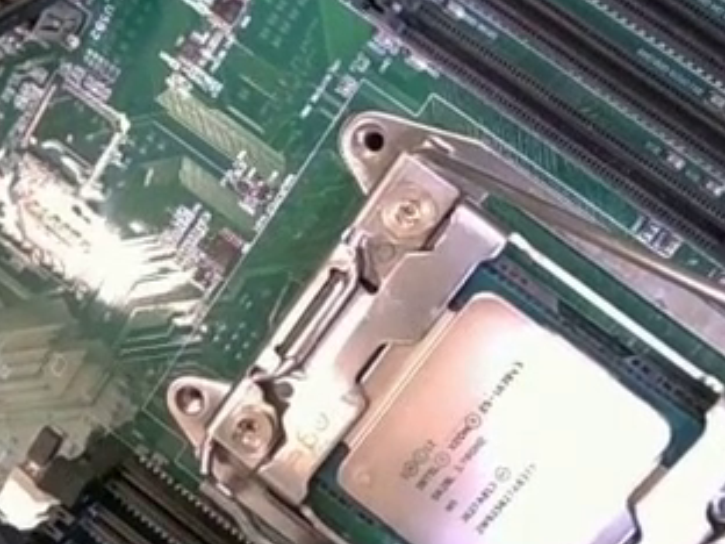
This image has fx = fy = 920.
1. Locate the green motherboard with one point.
column 80, row 217
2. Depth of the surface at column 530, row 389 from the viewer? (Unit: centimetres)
approx. 14.8 centimetres
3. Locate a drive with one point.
I'd need a view that shows the drive, and this one doesn't.
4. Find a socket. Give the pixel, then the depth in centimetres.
column 312, row 382, 15.6 centimetres
